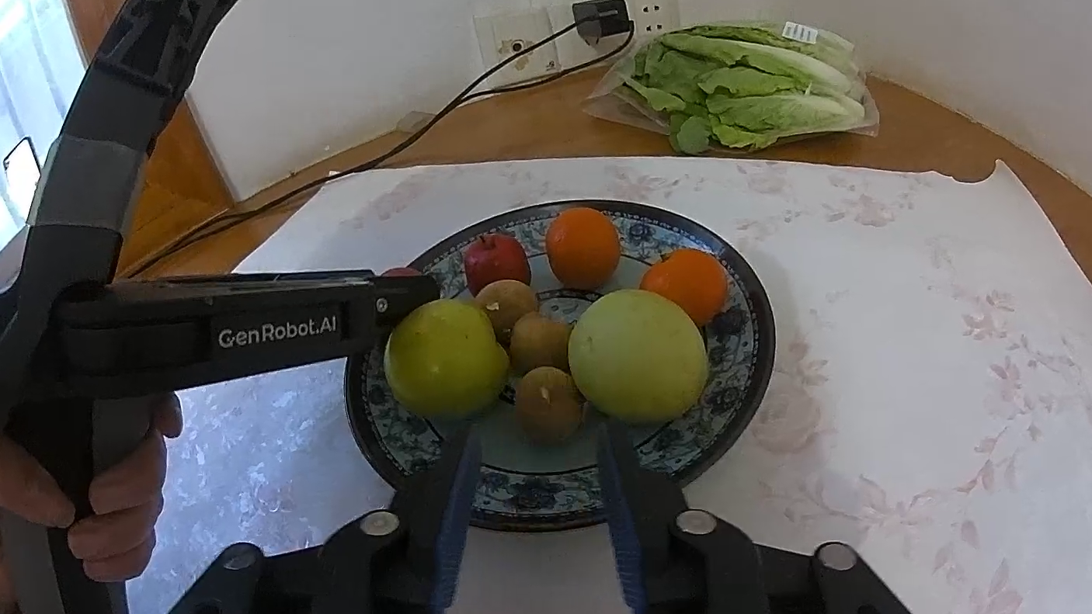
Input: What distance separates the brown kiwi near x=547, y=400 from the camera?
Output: 155 millimetres
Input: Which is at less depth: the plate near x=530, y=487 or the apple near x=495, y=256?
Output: The plate
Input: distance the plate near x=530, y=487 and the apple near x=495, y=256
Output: 103 millimetres
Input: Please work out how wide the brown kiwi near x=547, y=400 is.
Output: 22 millimetres
